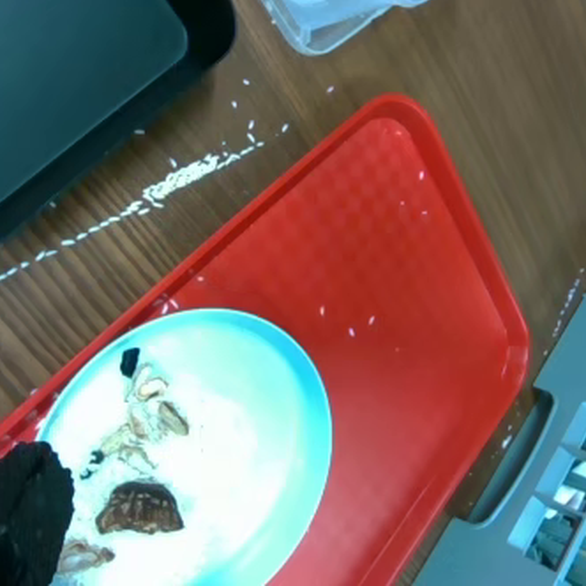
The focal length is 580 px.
sideways and vertical correction to aim the gripper at the black tray seen at <195, 4>? Use a full sentence.
Before approaching the black tray seen at <195, 4>, the arm must first move 8.0 cm to the left and 6.5 cm up.
Along the gripper's forward direction, how far do the fingertips have left to the red tray seen at <352, 256>? Use a full sentence.
Only counting the approach direction, the red tray seen at <352, 256> is forward of the fingertip plane by 29.9 cm.
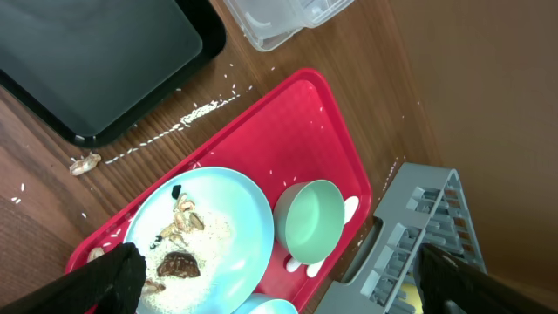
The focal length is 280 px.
Along the gripper's forward direction, how far do the fingertips have left to the light blue plate seen at <220, 188>? Use a full sentence.
Only counting the approach direction, the light blue plate seen at <220, 188> is forward of the fingertip plane by 21.6 cm.
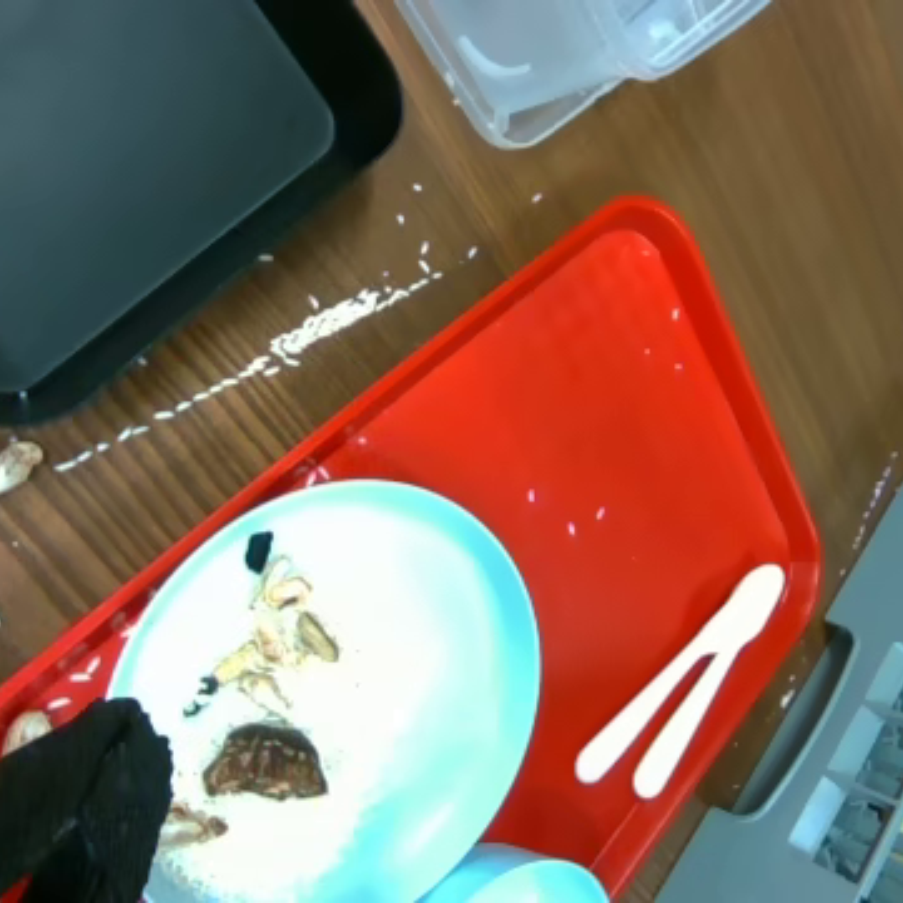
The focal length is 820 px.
Along the gripper's forward direction, how far do the fingertips have left to the large light blue plate seen at <407, 565>? Use a full sentence.
Only counting the approach direction, the large light blue plate seen at <407, 565> is forward of the fingertip plane by 21.9 cm.
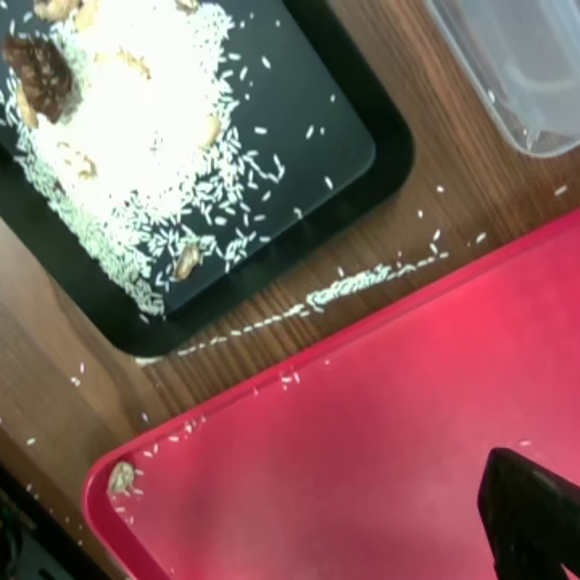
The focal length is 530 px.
Along the gripper's forward direction, how far do the fingertips have left to the red tray seen at <561, 355>? Use a full sentence.
Only counting the approach direction, the red tray seen at <561, 355> is forward of the fingertip plane by 19.4 cm.
